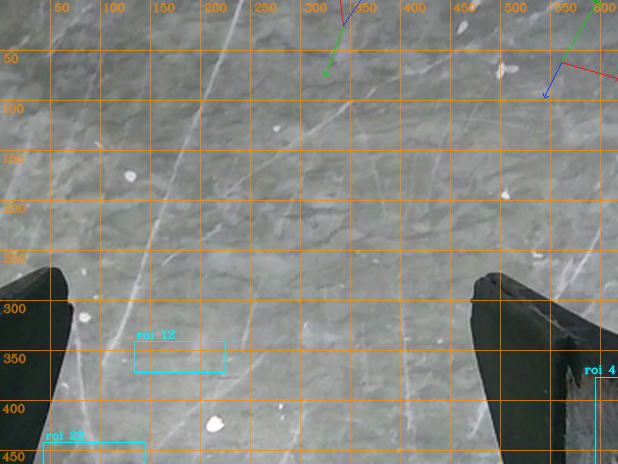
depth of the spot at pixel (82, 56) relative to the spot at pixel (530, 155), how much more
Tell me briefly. by 5.6 centimeters
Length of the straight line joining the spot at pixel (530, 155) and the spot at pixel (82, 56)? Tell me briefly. Roughly 27.7 centimeters in a straight line.
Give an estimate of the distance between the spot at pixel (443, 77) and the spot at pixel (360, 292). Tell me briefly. ~12.9 centimeters
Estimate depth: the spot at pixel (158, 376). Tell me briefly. Roughly 42.2 centimeters.
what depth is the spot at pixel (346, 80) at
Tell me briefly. Approximately 38.7 centimeters.
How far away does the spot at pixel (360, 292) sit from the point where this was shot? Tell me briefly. That's 39.2 centimeters.
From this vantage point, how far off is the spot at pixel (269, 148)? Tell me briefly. Depth: 39.9 centimeters.
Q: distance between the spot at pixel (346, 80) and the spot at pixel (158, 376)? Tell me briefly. About 21.1 centimeters.
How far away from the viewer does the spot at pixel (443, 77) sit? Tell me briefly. Approximately 37.5 centimeters.
